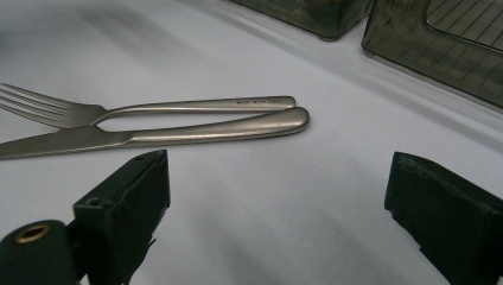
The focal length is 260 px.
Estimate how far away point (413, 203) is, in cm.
7.4
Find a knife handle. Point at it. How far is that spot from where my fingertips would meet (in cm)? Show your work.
Where the fingertips would meet: at (271, 157), depth: about 11.2 cm
Knife handle: at (281, 122), depth: about 15.3 cm
Ahead = object depth - fingertip depth = 15.3 - 11.2 = 4.1 cm
Right of the fingertips: about 0.9 cm
Down from the fingertips: about -1.8 cm
Straight-line distance = sqrt(ahead^2 + right^2 + down^2) = sqrt(4.1^2 + 0.9^2 + (-1.8)^2) = 4.6 cm
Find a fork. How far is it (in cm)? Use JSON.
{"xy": [63, 114], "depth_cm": 17.9}
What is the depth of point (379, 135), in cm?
14.7
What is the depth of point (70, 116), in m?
0.176
